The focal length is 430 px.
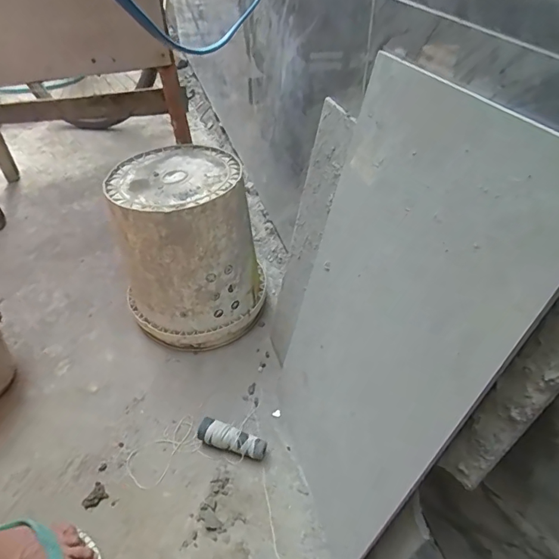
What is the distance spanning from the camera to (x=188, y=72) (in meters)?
2.251

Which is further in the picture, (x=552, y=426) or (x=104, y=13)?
(x=104, y=13)

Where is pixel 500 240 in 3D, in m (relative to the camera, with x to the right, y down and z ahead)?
(0.173, -0.031, 0.337)

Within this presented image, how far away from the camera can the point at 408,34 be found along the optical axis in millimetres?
441

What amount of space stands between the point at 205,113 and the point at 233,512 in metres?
1.663

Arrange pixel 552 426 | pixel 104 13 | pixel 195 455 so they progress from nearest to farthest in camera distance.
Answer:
1. pixel 552 426
2. pixel 195 455
3. pixel 104 13

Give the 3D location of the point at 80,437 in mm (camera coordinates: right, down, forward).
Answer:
(-366, 291, 791)

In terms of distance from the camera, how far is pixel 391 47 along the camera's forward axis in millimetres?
472

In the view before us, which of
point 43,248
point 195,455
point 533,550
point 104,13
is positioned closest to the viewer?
point 533,550

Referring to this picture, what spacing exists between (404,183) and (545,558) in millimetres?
381

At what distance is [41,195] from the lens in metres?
1.480

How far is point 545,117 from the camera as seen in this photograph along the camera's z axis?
306 millimetres

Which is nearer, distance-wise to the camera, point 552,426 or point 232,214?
point 552,426

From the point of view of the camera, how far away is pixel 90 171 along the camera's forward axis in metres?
1.572

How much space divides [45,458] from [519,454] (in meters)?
0.751

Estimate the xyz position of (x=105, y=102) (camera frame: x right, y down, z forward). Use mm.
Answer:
(-611, -621, 1512)

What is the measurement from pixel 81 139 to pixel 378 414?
5.726 feet

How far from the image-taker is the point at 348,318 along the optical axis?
1.940 ft

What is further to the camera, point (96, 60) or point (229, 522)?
point (96, 60)

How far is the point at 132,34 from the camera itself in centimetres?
107.7

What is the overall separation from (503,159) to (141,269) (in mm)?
656

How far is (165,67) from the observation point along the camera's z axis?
1.190 metres

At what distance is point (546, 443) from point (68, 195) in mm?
1522
